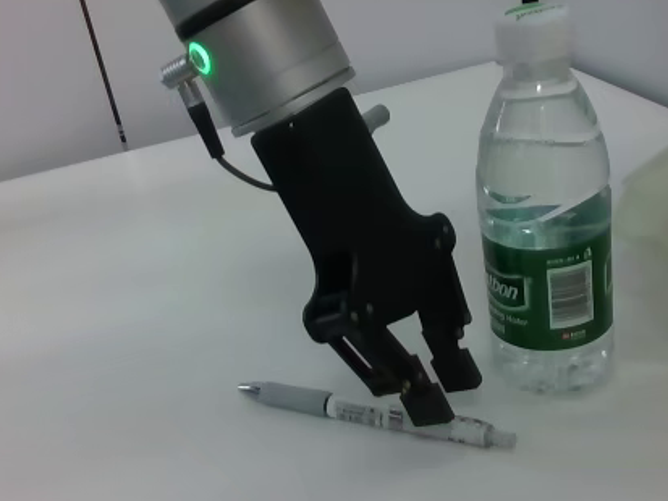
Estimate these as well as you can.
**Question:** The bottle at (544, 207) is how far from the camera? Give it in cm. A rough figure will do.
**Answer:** I'd say 42 cm.

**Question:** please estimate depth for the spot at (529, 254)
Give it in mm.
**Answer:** About 426 mm.

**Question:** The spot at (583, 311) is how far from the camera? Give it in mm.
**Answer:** I'd say 436 mm.

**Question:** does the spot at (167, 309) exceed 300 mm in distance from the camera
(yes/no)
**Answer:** yes

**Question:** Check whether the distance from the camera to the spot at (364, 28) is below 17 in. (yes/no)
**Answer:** no

